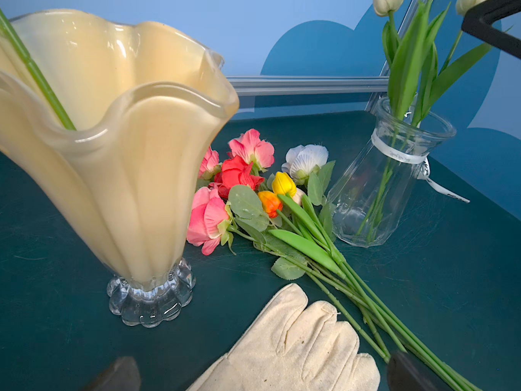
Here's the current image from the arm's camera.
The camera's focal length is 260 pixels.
How far above or below the gripper's pointing line is the glove at (290, 370) in the wrist camera image? Measure in cm.

down: 15.8 centimeters

Robot, how far up or down in your own frame do you need to shift to line up with the amber vase at (91, 142)? Measure in cm.

up: 6.4 centimeters

From the camera, how far is the glove at (290, 370)? Measure in cm.

roughly 25.3 centimeters

